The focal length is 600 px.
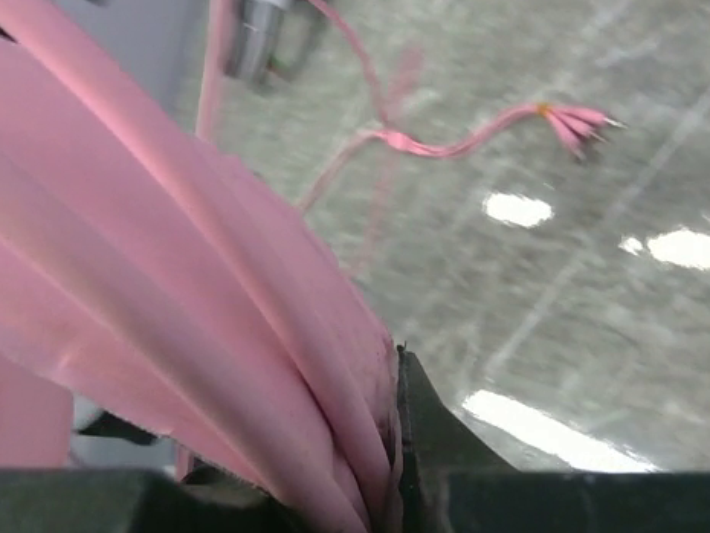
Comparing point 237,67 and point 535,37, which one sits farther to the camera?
point 237,67

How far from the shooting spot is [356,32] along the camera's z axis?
24.27 inches

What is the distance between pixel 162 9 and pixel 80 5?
0.10m

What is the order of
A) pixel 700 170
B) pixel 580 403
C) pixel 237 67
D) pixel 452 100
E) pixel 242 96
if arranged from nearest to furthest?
pixel 700 170, pixel 580 403, pixel 452 100, pixel 237 67, pixel 242 96

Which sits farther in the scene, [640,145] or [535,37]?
[535,37]

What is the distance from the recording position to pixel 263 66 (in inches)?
25.92

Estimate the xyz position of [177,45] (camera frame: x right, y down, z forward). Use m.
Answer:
(-0.243, -0.305, 0.855)

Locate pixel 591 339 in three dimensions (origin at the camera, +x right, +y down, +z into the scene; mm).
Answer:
(160, 50, 394)

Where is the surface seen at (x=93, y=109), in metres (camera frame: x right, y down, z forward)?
(-0.032, -0.020, 0.078)

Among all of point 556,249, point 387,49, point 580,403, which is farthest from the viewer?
point 387,49

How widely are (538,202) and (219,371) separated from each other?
15.98 inches

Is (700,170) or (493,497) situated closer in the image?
(493,497)

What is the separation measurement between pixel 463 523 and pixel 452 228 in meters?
0.47

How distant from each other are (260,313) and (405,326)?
0.43 metres

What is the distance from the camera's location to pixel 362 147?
582mm

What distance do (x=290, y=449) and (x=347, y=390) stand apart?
15mm

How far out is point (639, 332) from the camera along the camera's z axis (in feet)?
1.22

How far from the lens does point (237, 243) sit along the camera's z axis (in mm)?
78

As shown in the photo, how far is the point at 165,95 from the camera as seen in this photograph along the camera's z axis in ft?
2.83

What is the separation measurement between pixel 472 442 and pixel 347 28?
60.5cm

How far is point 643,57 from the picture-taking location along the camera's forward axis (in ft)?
1.32

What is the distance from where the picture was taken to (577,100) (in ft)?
1.42

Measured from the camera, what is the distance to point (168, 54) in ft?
2.79
